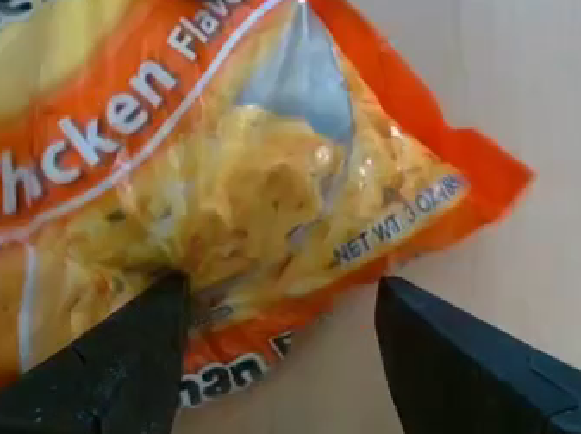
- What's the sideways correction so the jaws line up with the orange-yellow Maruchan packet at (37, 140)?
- Lining my fingers up with the orange-yellow Maruchan packet takes a sideways move of 0.041 metres left.
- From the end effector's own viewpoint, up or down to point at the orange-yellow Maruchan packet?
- In the wrist camera frame, the gripper points at the orange-yellow Maruchan packet by going up.
